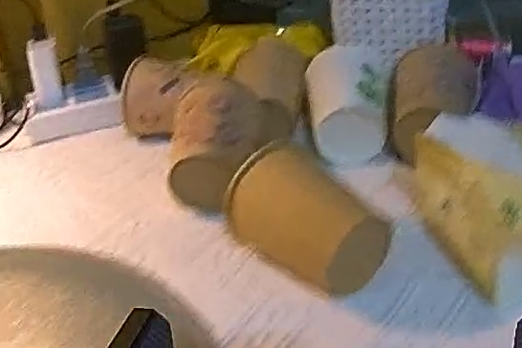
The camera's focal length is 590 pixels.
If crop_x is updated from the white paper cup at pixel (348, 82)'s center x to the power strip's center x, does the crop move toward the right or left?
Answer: left
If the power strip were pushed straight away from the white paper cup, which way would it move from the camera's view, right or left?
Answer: left
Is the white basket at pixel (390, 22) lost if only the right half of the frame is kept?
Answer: no
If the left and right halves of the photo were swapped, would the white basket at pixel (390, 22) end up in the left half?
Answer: yes
